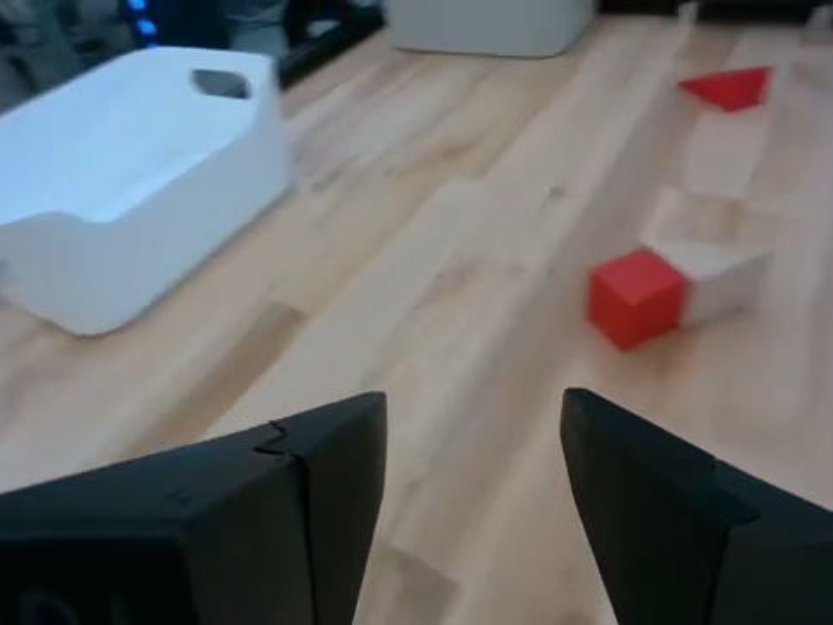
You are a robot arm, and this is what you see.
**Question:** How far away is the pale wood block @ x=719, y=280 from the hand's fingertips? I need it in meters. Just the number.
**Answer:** 0.183

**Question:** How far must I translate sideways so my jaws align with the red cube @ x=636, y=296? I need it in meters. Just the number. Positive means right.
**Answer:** 0.080

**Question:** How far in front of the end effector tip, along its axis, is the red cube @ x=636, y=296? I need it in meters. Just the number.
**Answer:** 0.130

